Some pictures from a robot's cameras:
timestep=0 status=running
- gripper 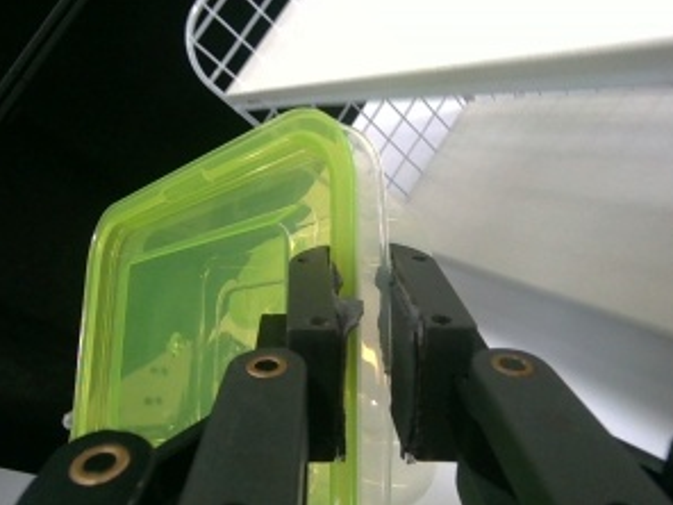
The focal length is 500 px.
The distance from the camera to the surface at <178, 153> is 1205 mm.
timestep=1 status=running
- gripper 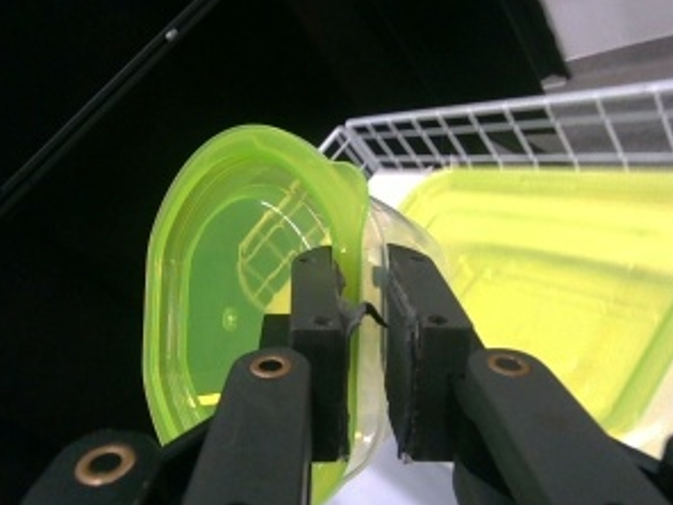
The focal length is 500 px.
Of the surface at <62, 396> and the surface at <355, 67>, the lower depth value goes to the surface at <62, 396>.
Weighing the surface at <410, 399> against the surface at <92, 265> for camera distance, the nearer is the surface at <410, 399>.
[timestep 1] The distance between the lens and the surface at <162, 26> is 1108 mm.
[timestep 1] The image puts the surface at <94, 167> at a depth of 1073 mm.
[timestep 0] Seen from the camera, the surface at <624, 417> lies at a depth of 261 mm.
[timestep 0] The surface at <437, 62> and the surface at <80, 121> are 1102 mm apart.
